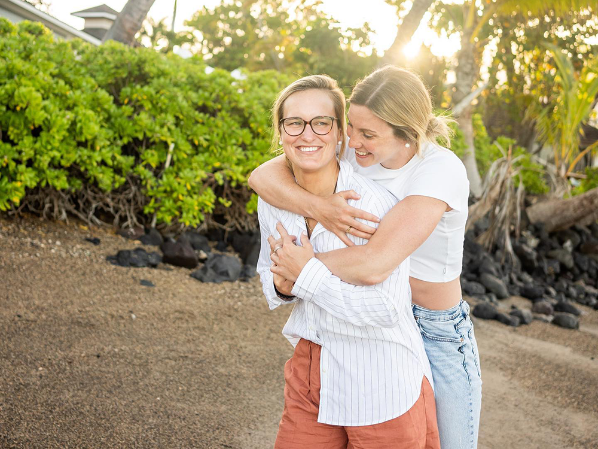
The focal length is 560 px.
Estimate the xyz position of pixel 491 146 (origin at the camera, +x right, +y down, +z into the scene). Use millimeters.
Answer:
(4668, -1895, 13500)

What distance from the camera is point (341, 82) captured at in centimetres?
1495

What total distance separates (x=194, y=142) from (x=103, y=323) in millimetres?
2642

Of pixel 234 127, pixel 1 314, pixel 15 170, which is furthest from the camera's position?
pixel 234 127

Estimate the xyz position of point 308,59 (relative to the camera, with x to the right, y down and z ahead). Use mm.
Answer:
(304, -5083, 17156)

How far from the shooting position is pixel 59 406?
10.9ft

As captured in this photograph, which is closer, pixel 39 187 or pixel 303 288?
pixel 303 288

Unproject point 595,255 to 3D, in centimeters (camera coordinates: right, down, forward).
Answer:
(572, 59, 1074)

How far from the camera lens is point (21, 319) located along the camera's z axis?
4.30m

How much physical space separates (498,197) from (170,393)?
6.83 m

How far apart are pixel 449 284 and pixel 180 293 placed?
3.70 m

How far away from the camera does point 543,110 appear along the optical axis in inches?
546

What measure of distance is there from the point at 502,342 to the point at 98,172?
4.52 m

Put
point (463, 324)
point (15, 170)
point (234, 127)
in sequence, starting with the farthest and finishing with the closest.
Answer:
1. point (234, 127)
2. point (15, 170)
3. point (463, 324)

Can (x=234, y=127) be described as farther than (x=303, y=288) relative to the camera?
Yes

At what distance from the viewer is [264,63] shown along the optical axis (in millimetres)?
21156

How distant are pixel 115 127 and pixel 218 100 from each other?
1336mm

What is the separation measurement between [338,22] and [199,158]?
11426 mm

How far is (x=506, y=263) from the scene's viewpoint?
30.8 ft

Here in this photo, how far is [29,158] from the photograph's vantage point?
543cm

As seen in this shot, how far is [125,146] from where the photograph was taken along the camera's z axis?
20.9 ft

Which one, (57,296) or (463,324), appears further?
(57,296)

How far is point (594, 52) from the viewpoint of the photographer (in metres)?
15.4
